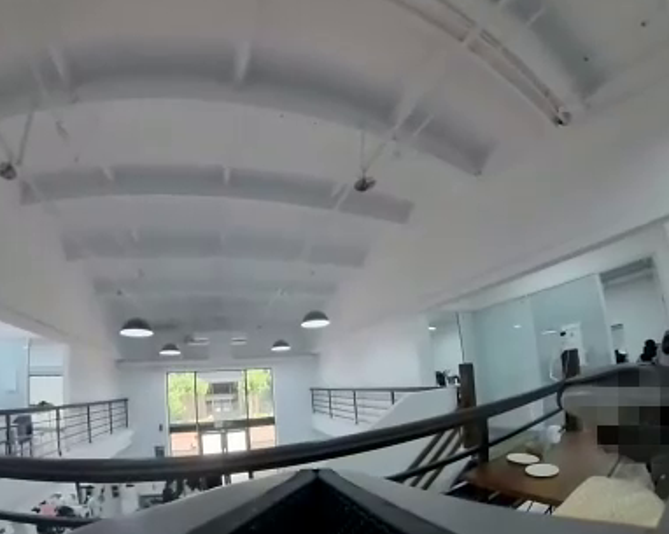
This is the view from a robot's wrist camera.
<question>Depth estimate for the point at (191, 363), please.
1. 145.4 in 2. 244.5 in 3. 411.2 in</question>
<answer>2</answer>
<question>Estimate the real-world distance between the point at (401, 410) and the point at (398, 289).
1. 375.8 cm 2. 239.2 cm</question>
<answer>2</answer>
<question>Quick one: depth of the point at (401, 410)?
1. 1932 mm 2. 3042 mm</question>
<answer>2</answer>
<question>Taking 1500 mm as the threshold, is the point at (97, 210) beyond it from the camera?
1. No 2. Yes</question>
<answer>2</answer>
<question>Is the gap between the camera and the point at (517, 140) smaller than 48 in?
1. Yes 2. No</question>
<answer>2</answer>
